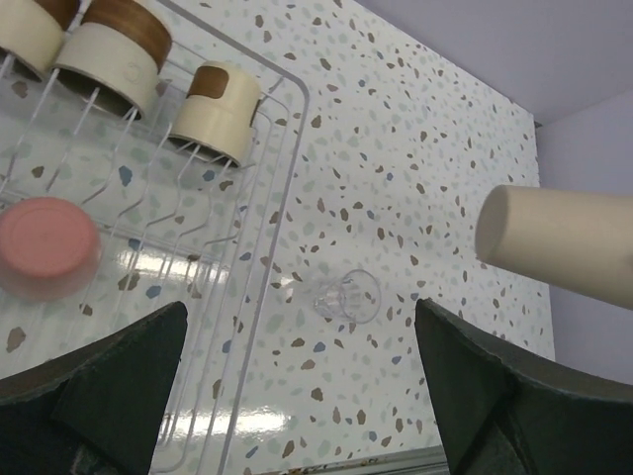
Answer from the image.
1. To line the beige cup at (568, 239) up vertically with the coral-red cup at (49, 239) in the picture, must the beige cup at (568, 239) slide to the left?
yes
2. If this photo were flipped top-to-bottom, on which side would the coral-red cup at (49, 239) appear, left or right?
left
